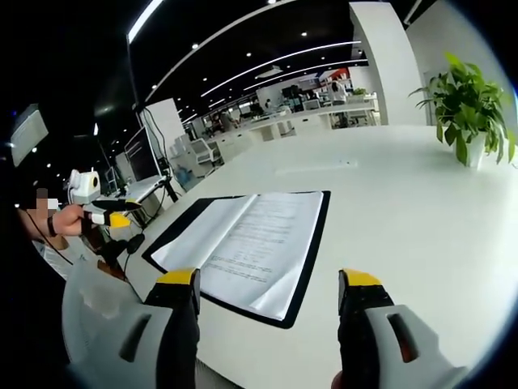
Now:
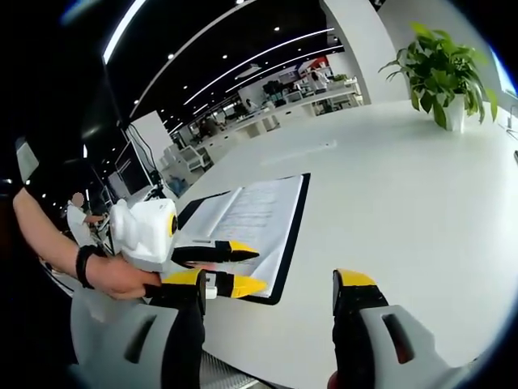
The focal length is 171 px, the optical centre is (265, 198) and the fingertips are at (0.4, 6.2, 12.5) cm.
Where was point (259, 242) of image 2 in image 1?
[275, 259]
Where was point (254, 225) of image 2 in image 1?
[270, 240]
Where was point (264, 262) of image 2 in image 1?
[279, 282]
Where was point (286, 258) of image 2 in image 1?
[302, 282]
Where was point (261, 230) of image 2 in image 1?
[277, 247]
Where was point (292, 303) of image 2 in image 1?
[305, 326]
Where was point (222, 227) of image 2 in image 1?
[233, 236]
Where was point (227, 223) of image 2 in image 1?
[240, 232]
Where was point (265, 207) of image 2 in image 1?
[282, 222]
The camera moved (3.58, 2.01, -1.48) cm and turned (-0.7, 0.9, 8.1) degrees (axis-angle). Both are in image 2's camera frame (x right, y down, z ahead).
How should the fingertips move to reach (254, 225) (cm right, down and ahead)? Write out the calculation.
Match in image 1: (270, 240)
Lens distortion: small
With the camera's turn undone = (270, 240) rotated by (0.7, -0.9, -8.1) degrees = (273, 237)
Parallax in x = 273 - 254 = 19 px
Pixels from centre = 273 - 265 = 8 px
Depth = (focal length * move right - pixels from centre * move ahead) / parallax = (171 * 3.58 - 8 * (-1.48)) / 19 = (612.18 - (-11.84)) / 19 = 624.02 / 19 = 32.8 cm
Right of the camera = (x - centre x) * depth / focal length = (254 - 265) * 32.8 / 171 = -2.1 cm
Down from the camera = (y - centre y) * depth / focal length = (225 - 198) * 32.8 / 171 = 5.2 cm
From the fingertips = (right, down, depth) - fingertips = (-2.1, 5.2, 32.8) - (0.4, 6.2, 12.5) = (-2.5, -1.0, 20.3) cm
Between the fingers? no
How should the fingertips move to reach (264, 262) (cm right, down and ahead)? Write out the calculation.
Match in image 1: (279, 282)
Lens distortion: too large to triangulate
Depth: about 23.5 cm
Right of the camera: about -0.2 cm
Down from the camera: about 9.3 cm
From the fingertips = (right, down, depth) - fingertips = (-0.2, 9.3, 23.5) - (0.4, 6.2, 12.5) = (-0.6, 3.1, 11.0) cm
Between the fingers? no
